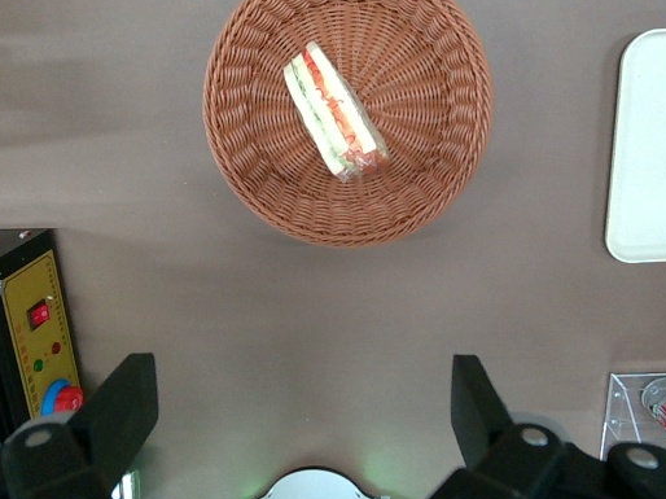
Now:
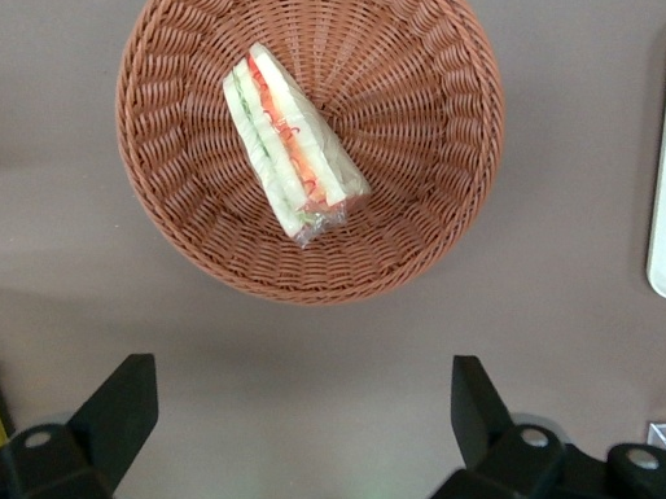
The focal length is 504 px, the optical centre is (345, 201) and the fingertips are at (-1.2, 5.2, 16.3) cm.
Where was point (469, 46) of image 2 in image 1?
[468, 49]
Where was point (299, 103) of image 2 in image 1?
[343, 84]
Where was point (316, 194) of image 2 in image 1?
[355, 144]
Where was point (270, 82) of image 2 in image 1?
[321, 68]
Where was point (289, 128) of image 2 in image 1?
[335, 100]
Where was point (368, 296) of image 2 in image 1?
[384, 241]
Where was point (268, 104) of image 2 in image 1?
[320, 83]
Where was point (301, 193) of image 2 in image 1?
[343, 144]
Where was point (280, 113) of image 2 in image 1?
[329, 90]
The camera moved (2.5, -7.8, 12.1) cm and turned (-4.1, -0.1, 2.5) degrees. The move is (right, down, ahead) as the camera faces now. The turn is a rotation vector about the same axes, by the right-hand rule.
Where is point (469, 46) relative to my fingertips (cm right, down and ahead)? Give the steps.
Same point in image 1: (468, 49)
Lens distortion: small
With the camera's turn undone = (468, 49) rotated by (4.1, 0.1, -2.5) degrees = (464, 3)
Disparity in y = 3 − 46 = -43 px
Pixels from centre = 3 − 201 = -198 px
Depth = (focal length × move down − pixels from centre × move ahead) ÷ disparity = (504 × (-7.8) − (-198) × 12.1) ÷ (-43) = (-3931.2 − (-2395.8)) ÷ (-43) = -1535.4 ÷ (-43) = 35.7 cm
Right of the camera = (x − centre x) × depth ÷ focal length = (469 − 345) × 35.7 ÷ 504 = 8.8 cm
Down from the camera = (y − centre y) × depth ÷ focal length = (46 − 201) × 35.7 ÷ 504 = -11.0 cm
Offset = (right, down, depth) − fingertips = (8.8, -11.0, 35.7) − (-1.2, 5.2, 16.3) = (10.0, -16.2, 19.4) cm
Would closing now pinch that exact spot? no
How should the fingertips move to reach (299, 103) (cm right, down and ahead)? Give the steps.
Same point in image 1: (343, 84)
Lens distortion: small
With the camera's turn undone = (343, 84) rotated by (4.1, 0.1, -2.5) degrees = (338, 45)
Disparity in y = 45 − 103 = -58 px
Pixels from centre = 45 − 201 = -156 px
Depth = (focal length × move down − pixels from centre × move ahead) ÷ disparity = (504 × (-7.8) − (-156) × 12.1) ÷ (-58) = (-3931.2 − (-1887.6)) ÷ (-58) = -2043.6 ÷ (-58) = 35.2 cm
Right of the camera = (x − centre x) × depth ÷ focal length = (299 − 345) × 35.2 ÷ 504 = -3.2 cm
Down from the camera = (y − centre y) × depth ÷ focal length = (103 − 201) × 35.2 ÷ 504 = -6.8 cm
Offset = (right, down, depth) − fingertips = (-3.2, -6.8, 35.2) − (-1.2, 5.2, 16.3) = (-2.0, -12.0, 18.9) cm
Would closing now pinch that exact spot? no
